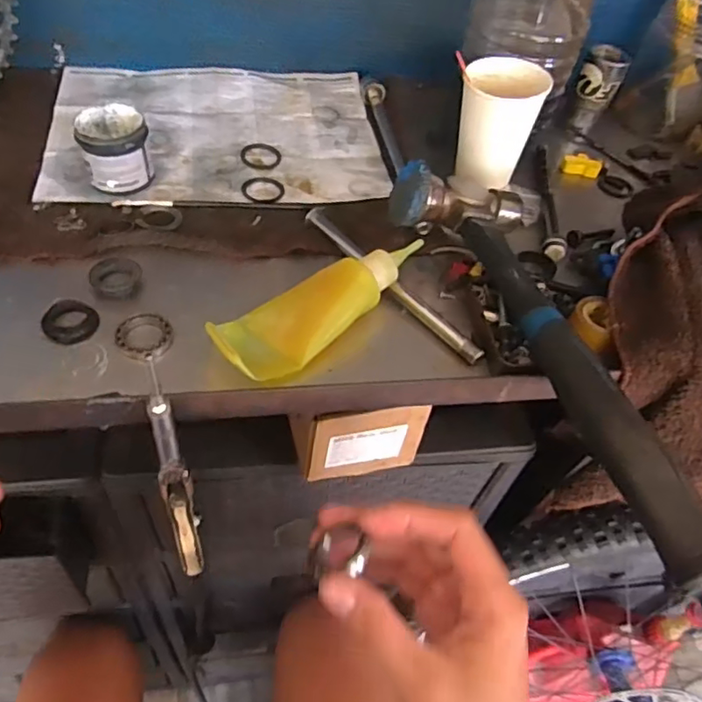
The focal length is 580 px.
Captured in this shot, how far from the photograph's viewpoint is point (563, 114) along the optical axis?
25.63 inches

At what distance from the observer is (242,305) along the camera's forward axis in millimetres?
419

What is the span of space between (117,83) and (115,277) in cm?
27.8

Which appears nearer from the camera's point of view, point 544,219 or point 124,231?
point 124,231

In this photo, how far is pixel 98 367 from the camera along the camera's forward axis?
0.36 m

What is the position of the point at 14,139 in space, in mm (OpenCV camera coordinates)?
(-295, -184, 499)

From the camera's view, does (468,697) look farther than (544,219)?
No

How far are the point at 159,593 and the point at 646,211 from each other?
0.63m

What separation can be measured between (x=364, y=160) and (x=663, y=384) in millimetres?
318

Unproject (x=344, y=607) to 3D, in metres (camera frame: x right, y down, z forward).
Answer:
(-0.004, 0.122, 0.271)

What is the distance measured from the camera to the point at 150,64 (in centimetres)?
59.9

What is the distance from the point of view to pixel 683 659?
1181 millimetres

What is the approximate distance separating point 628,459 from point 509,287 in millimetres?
146

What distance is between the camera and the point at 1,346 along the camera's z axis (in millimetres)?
364

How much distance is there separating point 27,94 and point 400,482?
0.50 meters

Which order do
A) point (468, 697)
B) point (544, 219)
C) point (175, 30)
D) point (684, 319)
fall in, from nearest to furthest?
1. point (468, 697)
2. point (684, 319)
3. point (544, 219)
4. point (175, 30)

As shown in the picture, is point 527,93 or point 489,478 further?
point 489,478

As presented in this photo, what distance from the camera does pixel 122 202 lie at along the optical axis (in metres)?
0.46

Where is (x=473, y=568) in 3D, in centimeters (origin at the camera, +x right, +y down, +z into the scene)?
(5.8, 10.5, 27.8)

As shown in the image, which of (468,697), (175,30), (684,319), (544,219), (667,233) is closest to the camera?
(468,697)

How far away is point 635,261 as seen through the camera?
44.0 centimetres

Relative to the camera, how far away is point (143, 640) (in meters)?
0.76

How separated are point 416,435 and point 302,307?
0.443ft
